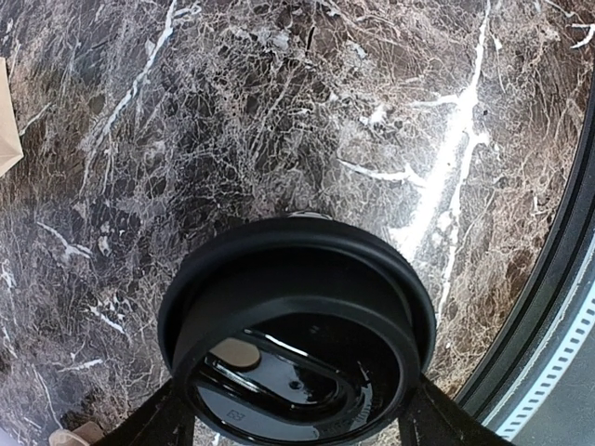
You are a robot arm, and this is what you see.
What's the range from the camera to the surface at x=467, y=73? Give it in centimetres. Estimated at 18.0cm.
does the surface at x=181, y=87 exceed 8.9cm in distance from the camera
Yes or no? yes
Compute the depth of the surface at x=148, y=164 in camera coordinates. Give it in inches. Somewhere near 8.3in.
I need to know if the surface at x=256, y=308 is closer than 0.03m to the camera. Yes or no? no
